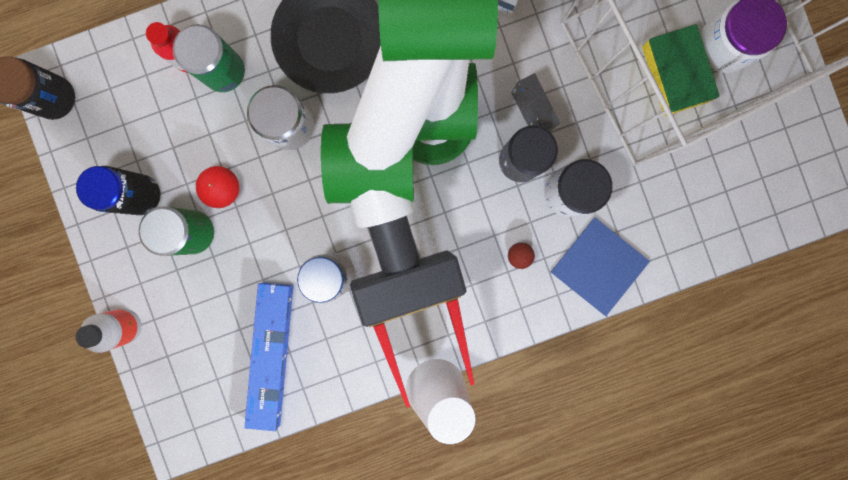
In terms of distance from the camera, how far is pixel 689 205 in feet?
3.355

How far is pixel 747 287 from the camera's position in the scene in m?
1.826

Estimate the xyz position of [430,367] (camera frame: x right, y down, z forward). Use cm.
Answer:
(0.9, 16.9, 90.5)

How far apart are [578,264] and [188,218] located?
560 mm

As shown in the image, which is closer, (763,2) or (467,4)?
(467,4)

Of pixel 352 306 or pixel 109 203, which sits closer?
pixel 109 203

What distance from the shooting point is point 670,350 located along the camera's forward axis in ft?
5.991

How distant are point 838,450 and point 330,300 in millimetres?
1618

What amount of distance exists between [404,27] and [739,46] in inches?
21.88

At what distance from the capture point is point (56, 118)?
101.2cm

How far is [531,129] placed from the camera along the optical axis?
0.901 m

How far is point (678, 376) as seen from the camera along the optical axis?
1826mm

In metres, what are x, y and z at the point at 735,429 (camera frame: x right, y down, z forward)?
(0.834, 0.507, 1.825)

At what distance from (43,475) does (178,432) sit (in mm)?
1088

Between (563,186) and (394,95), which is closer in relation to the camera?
(394,95)

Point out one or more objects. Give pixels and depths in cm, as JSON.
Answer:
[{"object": "ball", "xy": [521, 255], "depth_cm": 98.3}, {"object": "bottle", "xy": [109, 330], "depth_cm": 93.3}]

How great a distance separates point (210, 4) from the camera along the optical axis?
3.357 feet

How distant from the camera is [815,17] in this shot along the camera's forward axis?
1828mm
